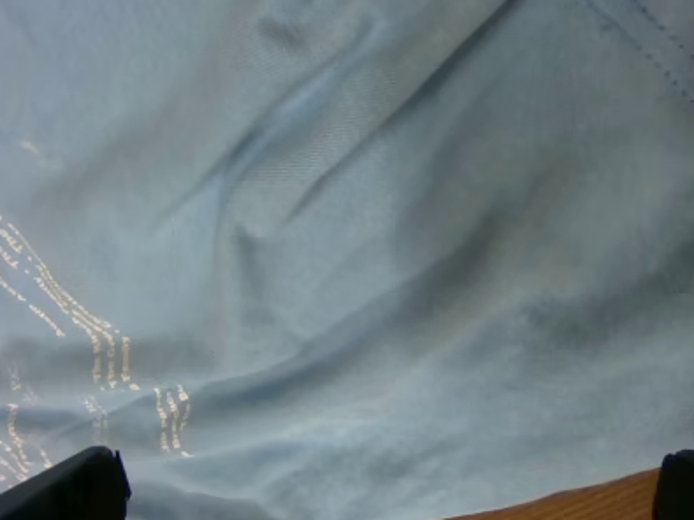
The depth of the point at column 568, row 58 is 0.138 metres.
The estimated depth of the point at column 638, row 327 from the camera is 0.169 metres.
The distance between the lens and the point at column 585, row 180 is 0.151 metres.
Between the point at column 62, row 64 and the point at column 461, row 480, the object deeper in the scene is the point at column 461, row 480.
